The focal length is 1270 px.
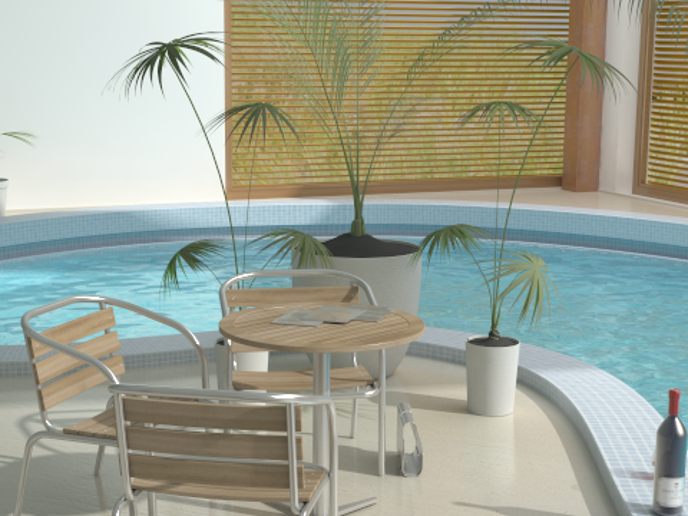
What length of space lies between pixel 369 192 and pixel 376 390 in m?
9.13

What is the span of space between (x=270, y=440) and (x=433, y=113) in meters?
16.9

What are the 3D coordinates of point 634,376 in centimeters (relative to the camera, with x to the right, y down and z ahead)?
(170, 69, 745)

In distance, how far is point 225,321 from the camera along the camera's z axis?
432 cm

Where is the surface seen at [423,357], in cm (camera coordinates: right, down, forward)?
(42, 53, 679)

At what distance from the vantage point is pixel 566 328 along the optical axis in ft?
28.4

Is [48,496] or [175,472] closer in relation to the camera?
[175,472]

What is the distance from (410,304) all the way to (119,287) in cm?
427

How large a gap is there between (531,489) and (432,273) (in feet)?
19.5

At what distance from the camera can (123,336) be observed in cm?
833

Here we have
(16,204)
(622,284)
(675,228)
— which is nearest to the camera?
(622,284)

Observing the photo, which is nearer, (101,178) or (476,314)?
(476,314)

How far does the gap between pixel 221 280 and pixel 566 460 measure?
18.2 feet

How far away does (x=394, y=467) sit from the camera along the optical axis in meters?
5.03

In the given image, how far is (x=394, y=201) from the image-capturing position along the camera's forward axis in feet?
41.8

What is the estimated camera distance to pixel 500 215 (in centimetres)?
1240

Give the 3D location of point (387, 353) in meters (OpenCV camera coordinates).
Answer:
(0.21, 0.47, 6.24)

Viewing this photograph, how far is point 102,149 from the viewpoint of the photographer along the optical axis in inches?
494

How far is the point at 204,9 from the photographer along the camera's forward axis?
500 inches

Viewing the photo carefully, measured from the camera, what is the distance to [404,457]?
16.8ft

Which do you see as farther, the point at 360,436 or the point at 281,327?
the point at 360,436

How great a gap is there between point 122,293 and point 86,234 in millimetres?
2103

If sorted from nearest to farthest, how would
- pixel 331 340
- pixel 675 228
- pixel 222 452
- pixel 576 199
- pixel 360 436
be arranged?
pixel 222 452 → pixel 331 340 → pixel 360 436 → pixel 675 228 → pixel 576 199
